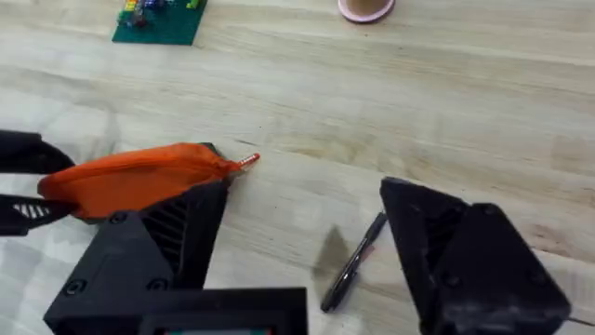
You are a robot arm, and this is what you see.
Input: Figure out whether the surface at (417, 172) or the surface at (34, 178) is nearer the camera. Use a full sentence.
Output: Between the surface at (34, 178) and the surface at (417, 172), the one that comes first in depth is the surface at (417, 172).
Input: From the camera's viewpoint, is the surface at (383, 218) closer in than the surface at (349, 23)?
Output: yes
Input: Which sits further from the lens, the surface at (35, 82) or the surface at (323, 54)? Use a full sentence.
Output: Of the two, the surface at (323, 54) and the surface at (35, 82), the farther is the surface at (35, 82).
